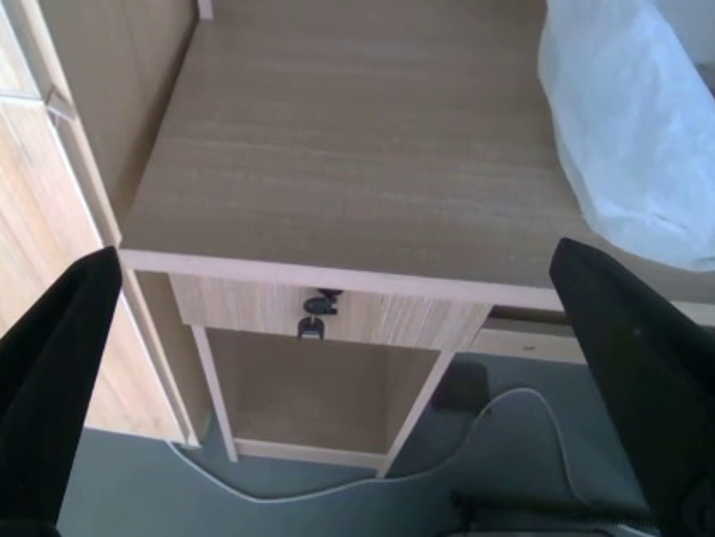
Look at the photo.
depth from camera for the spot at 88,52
Approximately 403 millimeters.

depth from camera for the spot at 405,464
Approximately 1067 millimeters.

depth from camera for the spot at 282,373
Approximately 1012 millimeters.

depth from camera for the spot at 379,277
Approximately 455 millimeters.

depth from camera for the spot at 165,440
Approximately 950 millimeters.

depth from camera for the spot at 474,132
Approximately 563 millimeters.

